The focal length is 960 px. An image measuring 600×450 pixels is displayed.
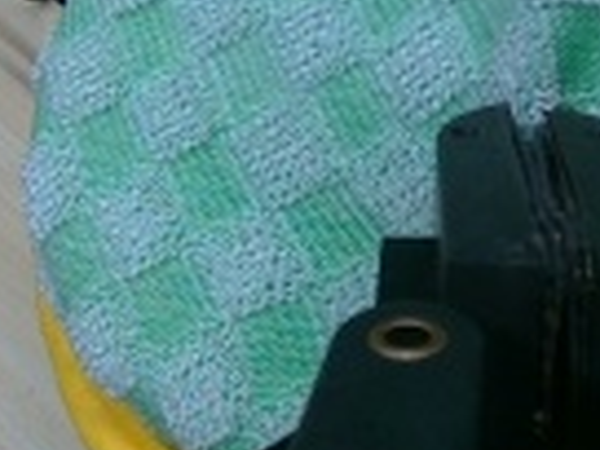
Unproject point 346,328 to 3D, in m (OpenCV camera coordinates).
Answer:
(0.004, 0.008, 0.074)

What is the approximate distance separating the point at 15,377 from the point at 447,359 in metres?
0.218

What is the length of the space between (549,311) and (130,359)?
6.5cm

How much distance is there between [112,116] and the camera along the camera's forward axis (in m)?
0.143

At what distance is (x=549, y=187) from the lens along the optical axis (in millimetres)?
92

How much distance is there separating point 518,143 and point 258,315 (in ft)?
0.127

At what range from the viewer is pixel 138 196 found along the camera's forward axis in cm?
13.4

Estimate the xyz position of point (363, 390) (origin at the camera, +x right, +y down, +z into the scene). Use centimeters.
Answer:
(0.5, 1.1, 6.7)

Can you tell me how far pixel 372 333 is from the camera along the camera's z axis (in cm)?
7.3

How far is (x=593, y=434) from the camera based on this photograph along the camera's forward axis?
3.01 inches

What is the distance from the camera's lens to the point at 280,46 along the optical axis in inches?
5.14

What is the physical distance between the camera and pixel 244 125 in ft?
0.422

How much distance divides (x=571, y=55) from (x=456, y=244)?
47 millimetres

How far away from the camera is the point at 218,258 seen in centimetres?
12.4

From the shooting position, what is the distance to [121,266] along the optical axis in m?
0.132

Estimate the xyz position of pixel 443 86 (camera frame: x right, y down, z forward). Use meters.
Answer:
(0.018, -0.017, 0.116)
